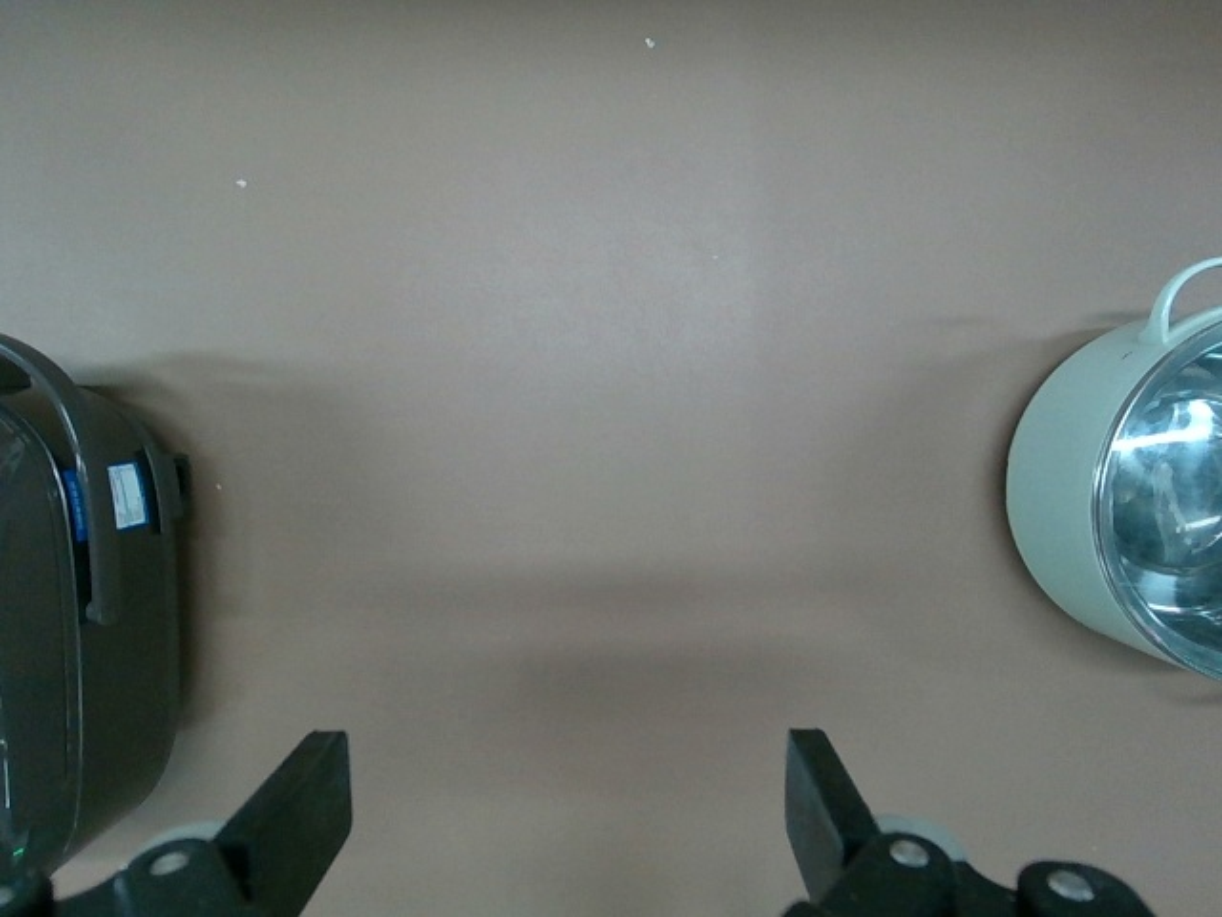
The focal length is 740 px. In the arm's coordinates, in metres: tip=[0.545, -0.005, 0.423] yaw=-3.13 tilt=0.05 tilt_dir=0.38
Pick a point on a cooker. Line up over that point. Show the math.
Cooker: at (86, 612)
Going straight down, the gripper lands at: (632, 487)
Gap right in the image ~ -0.342 m
Gap up in the image ~ -0.055 m
Image right, in the arm's axes = (cos(yaw), sin(yaw)) = (cos(-3.13), sin(-3.13)) = (-1.000, -0.012)
Image up, in the arm's axes = (-sin(yaw), cos(yaw)) = (0.012, -1.000)
Move = gap right * image right + gap up * image up = -0.342 * (-1.000, -0.012) + (-0.055) * (0.012, -1.000) = (0.341, 0.059) m
Goal = tip + move = (0.545, -0.005) + (0.341, 0.059) = (0.886, 0.054) m
Length of the move = sqrt(0.341**2 + 0.059**2) = 0.346 m
Lined up to begin with (within 0.02 m)? 0.346 >= 0.02, so no
